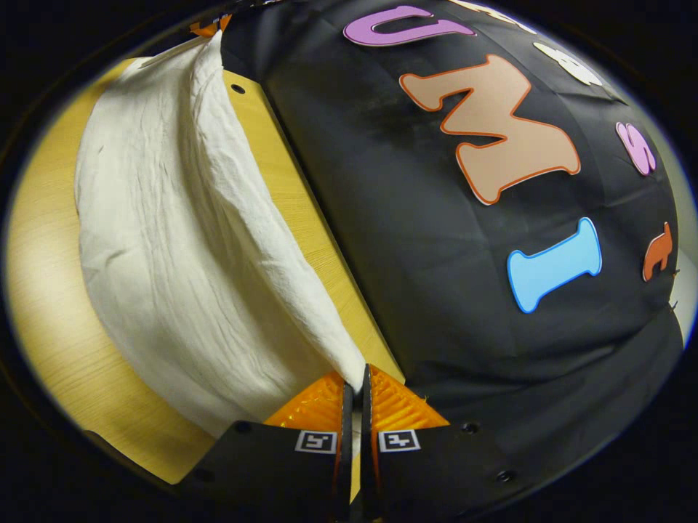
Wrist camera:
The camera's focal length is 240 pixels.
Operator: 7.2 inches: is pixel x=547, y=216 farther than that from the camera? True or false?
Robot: true
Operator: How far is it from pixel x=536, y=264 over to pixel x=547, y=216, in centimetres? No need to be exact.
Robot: ~12 centimetres
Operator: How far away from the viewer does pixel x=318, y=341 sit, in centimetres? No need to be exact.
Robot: 11 centimetres from the camera.
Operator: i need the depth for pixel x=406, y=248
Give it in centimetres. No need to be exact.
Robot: It's roughly 48 centimetres from the lens.
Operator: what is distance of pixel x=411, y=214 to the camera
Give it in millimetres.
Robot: 453 millimetres from the camera.
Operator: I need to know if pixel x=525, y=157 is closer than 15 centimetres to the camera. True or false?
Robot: false
